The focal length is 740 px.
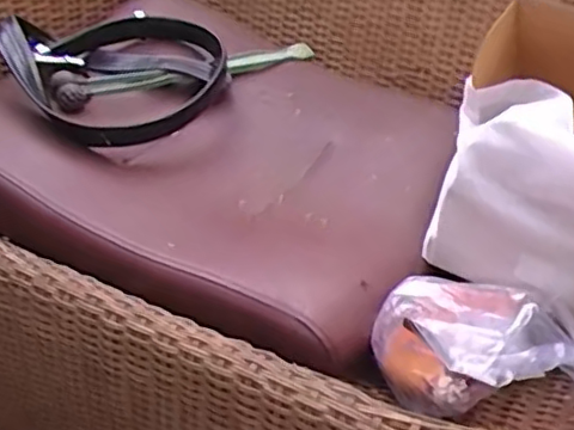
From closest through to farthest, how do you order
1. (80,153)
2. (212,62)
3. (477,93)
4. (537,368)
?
(537,368) → (477,93) → (80,153) → (212,62)

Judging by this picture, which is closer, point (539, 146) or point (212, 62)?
point (539, 146)

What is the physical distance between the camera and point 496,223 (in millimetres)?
733

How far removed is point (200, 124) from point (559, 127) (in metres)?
0.459

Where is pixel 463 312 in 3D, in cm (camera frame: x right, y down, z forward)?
(16.3, 9.0, 67.3)

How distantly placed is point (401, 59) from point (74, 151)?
0.452 metres

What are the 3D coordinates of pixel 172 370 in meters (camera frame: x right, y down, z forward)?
(-0.103, 0.141, 0.677)

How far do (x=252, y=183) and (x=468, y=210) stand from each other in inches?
10.47

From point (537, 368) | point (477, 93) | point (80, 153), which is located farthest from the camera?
point (80, 153)

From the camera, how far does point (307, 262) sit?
2.515ft

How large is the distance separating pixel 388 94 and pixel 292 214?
0.297 meters

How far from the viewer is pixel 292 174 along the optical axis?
88.0 cm

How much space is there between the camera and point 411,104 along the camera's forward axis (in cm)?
100.2

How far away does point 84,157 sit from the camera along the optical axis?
34.26 inches

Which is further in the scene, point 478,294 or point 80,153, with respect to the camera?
point 80,153

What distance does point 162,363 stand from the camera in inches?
26.61

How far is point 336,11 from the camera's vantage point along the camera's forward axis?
3.429 ft

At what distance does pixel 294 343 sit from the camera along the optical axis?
693 millimetres

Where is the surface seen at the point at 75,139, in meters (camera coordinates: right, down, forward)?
(-0.242, -0.087, 0.864)

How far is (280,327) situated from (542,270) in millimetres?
276

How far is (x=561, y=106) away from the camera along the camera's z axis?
69.7 cm

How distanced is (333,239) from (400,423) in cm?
25.0

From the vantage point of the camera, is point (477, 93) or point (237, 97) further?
point (237, 97)
